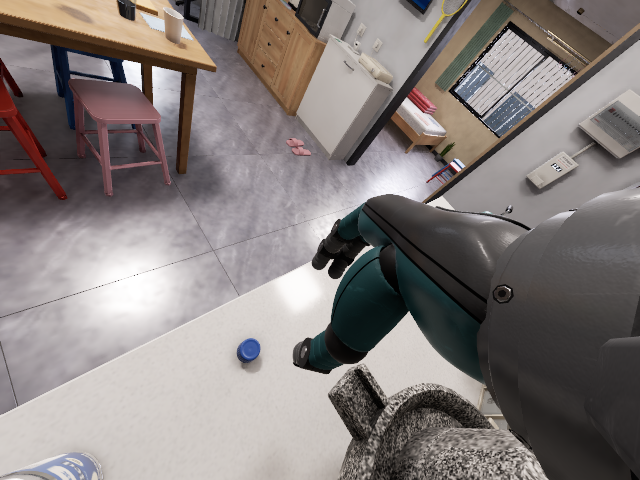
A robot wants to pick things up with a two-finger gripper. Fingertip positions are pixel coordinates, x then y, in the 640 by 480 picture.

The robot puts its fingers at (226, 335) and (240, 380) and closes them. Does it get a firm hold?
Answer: No

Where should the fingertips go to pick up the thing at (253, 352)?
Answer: [[238, 336], [256, 367]]

